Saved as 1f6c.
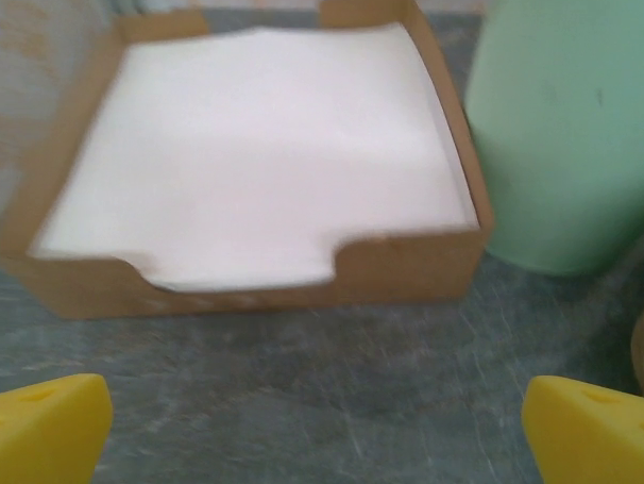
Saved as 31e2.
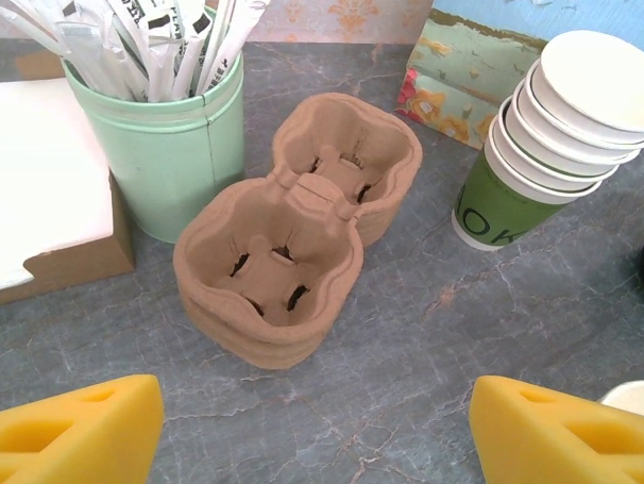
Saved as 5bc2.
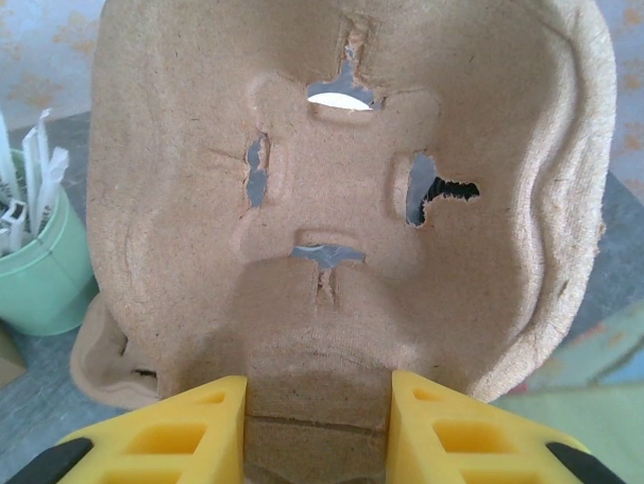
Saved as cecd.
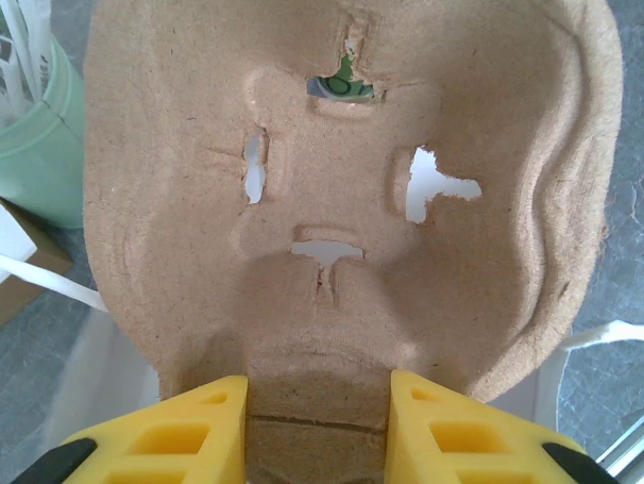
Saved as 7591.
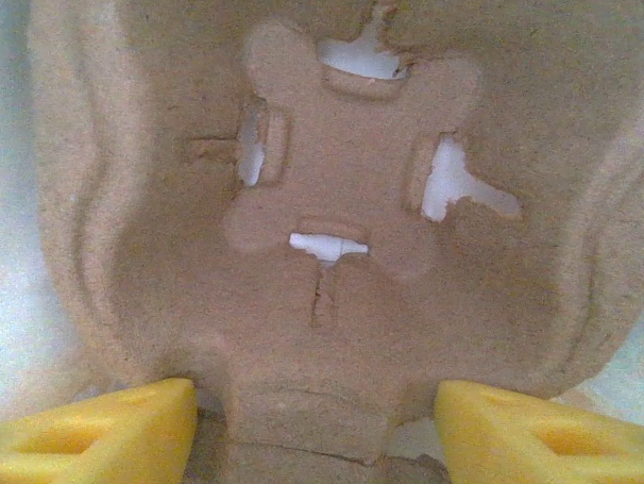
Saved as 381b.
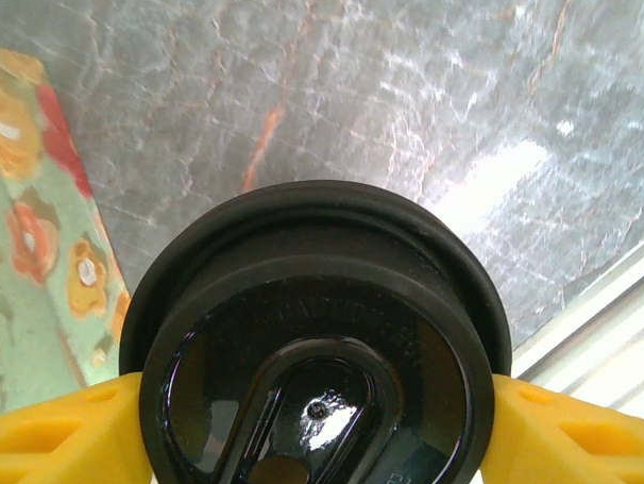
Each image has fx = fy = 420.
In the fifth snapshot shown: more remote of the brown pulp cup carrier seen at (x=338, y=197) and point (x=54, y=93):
the brown pulp cup carrier seen at (x=338, y=197)
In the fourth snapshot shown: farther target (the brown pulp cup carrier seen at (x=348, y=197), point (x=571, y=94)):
the brown pulp cup carrier seen at (x=348, y=197)
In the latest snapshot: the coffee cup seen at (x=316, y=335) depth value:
3.3 inches
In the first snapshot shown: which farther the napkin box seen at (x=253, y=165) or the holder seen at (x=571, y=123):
the napkin box
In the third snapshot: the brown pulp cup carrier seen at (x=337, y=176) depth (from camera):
4.6 inches
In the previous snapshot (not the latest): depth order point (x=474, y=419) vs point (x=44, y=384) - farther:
point (x=44, y=384)
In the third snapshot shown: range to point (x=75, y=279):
14.0 inches
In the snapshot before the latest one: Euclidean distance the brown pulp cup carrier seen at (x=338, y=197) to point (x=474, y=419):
2.4 inches
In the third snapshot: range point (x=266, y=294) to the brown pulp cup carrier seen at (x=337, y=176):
1.5 inches
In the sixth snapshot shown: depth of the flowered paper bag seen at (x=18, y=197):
6.2 inches
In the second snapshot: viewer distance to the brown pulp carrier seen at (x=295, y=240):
11.5 inches
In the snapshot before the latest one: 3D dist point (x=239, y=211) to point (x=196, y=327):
1.3 inches
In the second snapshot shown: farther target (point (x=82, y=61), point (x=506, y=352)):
point (x=506, y=352)
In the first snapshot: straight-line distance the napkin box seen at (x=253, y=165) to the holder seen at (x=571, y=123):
5.6 inches
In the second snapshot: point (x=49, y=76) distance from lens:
15.6 inches
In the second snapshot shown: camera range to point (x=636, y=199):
17.9 inches
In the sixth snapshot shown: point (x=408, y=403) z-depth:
3.4 inches
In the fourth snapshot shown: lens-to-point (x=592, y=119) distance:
3.2 inches
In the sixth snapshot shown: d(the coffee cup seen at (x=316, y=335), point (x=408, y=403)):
1.0 inches
